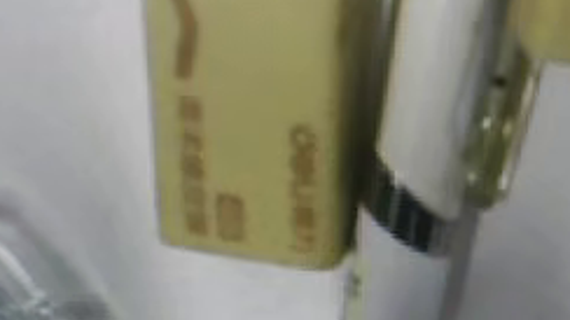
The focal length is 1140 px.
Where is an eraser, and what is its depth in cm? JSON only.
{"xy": [262, 29], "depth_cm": 11.3}
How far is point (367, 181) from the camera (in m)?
0.12
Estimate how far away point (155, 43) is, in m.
0.12
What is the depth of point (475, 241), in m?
0.13
